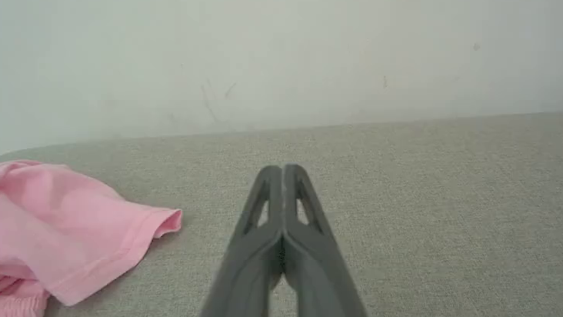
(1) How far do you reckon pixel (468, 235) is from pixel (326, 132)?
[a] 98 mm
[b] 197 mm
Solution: b
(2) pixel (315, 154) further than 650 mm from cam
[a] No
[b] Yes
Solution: a
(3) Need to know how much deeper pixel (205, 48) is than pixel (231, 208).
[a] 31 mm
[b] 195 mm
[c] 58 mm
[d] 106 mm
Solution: b
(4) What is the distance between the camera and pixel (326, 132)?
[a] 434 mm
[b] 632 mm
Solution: a
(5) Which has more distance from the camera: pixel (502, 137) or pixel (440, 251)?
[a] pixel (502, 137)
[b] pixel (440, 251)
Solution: a
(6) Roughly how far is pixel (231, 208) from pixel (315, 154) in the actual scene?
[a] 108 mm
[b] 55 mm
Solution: a
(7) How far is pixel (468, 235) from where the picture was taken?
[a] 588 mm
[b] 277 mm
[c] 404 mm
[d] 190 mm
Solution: b
